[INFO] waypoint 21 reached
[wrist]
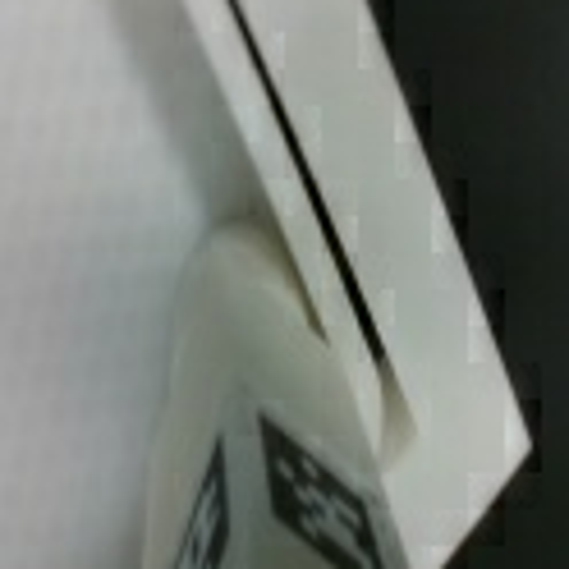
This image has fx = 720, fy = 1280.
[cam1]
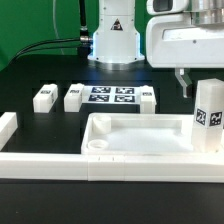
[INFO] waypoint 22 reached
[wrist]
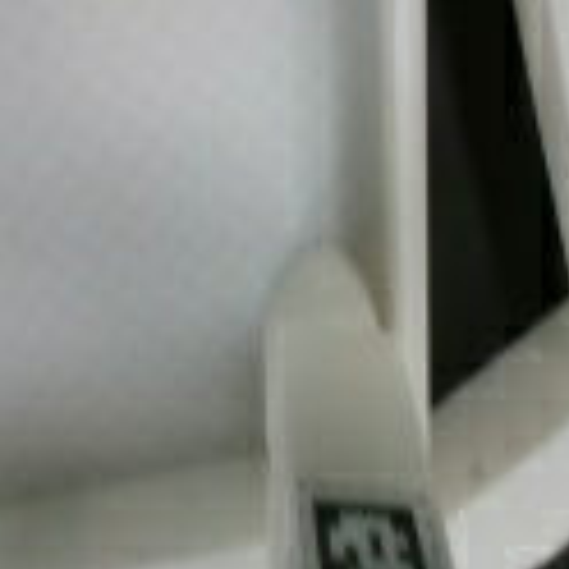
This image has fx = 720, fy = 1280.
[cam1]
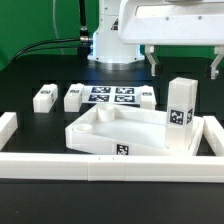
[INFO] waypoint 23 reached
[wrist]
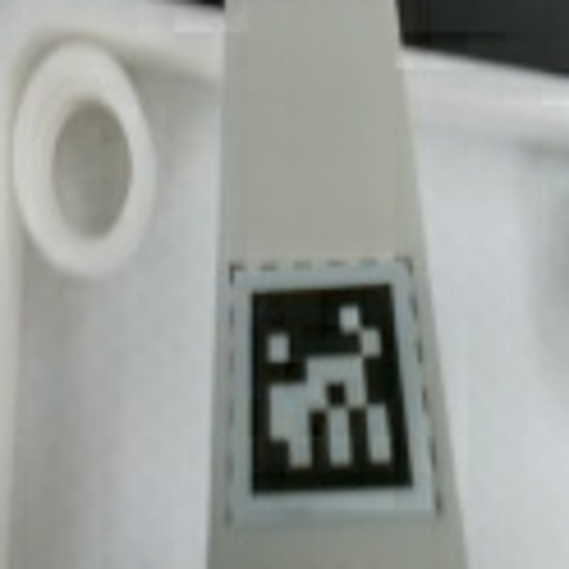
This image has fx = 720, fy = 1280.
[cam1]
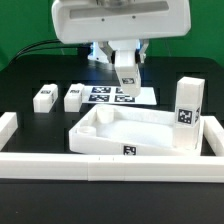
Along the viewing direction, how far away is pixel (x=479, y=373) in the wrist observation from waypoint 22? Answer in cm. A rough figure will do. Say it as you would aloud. Twenty-two centimetres.
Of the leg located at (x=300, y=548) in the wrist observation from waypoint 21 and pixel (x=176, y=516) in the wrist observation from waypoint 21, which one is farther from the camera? Pixel (x=176, y=516) in the wrist observation from waypoint 21.
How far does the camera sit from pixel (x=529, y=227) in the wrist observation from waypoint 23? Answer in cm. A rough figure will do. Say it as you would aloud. Twenty-two centimetres.
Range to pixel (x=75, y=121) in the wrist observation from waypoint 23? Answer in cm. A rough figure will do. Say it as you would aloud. Twenty-one centimetres.
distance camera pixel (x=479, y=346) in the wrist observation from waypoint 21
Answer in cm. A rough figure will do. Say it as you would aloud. Sixteen centimetres.
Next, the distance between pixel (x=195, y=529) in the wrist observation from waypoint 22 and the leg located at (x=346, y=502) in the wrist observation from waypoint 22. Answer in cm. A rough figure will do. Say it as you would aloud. Seven centimetres.
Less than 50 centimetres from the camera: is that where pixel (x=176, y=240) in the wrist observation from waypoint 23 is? Yes.
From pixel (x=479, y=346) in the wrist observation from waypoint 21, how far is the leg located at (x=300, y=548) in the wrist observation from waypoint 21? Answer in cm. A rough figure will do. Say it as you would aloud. Eight centimetres.
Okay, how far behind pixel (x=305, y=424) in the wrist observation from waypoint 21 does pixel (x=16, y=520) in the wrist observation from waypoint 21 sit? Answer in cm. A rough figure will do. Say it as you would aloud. Six centimetres.
